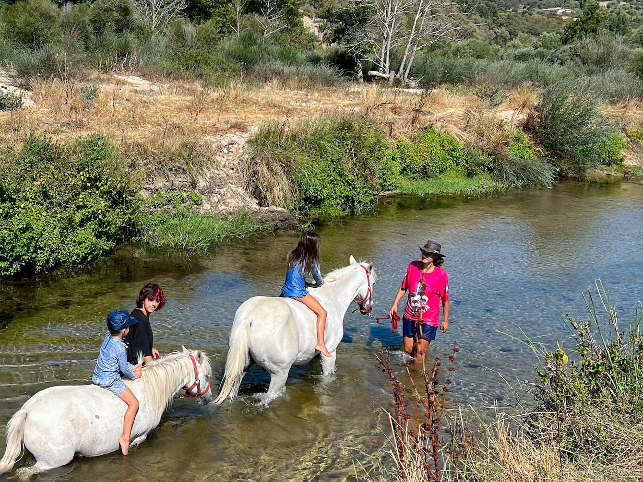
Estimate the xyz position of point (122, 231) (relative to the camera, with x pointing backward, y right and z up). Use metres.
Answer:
(-11.47, -3.55, 0.18)

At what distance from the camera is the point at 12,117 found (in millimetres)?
13527

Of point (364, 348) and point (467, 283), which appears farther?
point (467, 283)

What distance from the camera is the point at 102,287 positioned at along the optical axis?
970 cm

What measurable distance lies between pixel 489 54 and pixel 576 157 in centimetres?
1963

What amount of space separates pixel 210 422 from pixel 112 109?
11258 millimetres

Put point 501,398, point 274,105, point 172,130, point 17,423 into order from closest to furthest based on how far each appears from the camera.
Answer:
1. point 17,423
2. point 501,398
3. point 172,130
4. point 274,105

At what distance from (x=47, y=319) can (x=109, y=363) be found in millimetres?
3579

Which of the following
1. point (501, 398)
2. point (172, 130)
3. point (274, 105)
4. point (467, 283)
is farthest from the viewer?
point (274, 105)

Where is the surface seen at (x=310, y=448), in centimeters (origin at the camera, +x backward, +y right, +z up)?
(-586, -9, -188)

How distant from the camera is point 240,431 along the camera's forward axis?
611cm

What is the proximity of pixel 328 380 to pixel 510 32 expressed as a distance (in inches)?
2377

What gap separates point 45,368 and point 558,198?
14758mm

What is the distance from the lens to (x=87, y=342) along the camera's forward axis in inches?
307

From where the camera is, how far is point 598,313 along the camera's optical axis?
946 centimetres

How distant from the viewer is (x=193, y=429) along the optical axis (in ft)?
20.2

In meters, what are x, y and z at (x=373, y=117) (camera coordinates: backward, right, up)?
(-18.04, 1.51, 3.62)

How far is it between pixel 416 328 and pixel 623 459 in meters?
3.42

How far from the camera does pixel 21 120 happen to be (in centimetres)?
1348

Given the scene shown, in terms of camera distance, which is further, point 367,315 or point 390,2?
point 390,2

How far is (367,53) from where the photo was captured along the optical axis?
29700mm

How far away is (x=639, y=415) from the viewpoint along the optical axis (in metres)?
4.89

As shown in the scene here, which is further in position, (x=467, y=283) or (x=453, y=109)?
(x=453, y=109)
